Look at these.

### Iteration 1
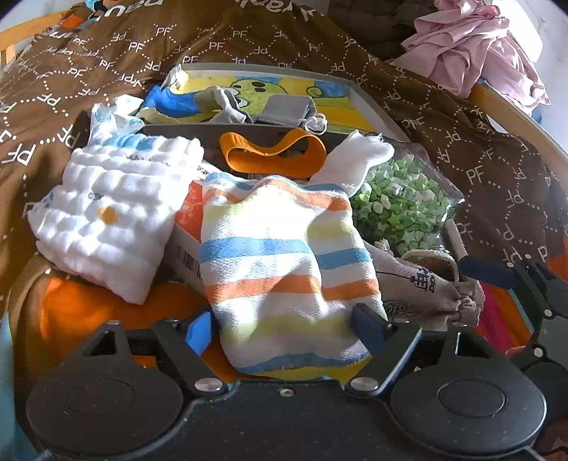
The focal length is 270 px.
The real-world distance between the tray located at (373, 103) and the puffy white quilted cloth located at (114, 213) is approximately 0.449 m.

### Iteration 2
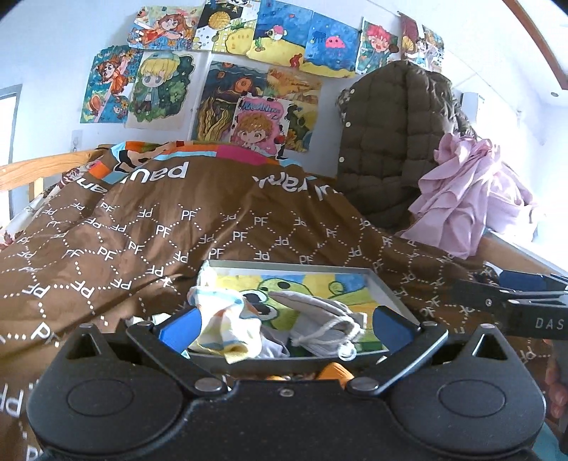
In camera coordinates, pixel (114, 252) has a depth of 0.398 m.
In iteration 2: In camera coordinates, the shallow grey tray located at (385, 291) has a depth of 0.499 m.
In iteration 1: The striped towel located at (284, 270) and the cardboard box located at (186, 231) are 0.063 m apart.

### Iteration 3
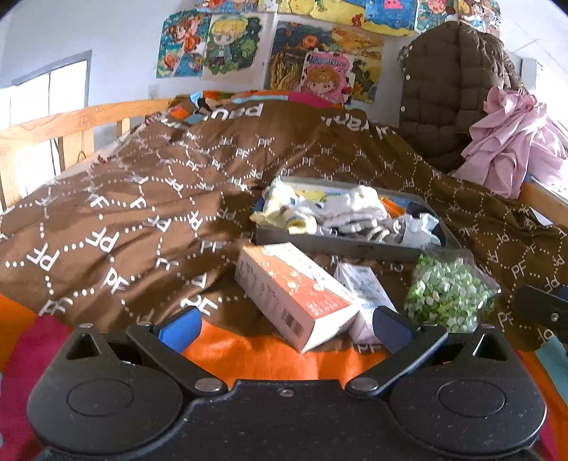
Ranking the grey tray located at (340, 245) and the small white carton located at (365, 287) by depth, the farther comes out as the grey tray.
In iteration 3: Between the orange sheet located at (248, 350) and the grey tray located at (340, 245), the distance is 0.227 m.
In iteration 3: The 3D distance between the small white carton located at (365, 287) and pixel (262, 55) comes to 1.178 m.
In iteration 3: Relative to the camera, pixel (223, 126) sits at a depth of 0.697 m.
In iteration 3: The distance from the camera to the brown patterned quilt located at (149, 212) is 0.314 m.
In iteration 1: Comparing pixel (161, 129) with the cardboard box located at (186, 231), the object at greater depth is pixel (161, 129).
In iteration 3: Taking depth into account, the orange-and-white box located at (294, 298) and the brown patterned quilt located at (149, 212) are 0.221 m apart.
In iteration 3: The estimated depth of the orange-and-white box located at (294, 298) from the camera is 0.245 m.
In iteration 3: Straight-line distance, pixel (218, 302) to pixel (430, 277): 0.263 m.
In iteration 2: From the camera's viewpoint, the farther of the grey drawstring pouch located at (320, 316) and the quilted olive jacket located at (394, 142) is the quilted olive jacket.
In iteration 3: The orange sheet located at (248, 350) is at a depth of 0.220 m.
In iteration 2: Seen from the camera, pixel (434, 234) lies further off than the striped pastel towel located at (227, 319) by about 0.267 m.
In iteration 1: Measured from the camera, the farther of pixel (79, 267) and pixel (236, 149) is pixel (236, 149).
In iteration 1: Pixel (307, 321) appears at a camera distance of 0.142 m.
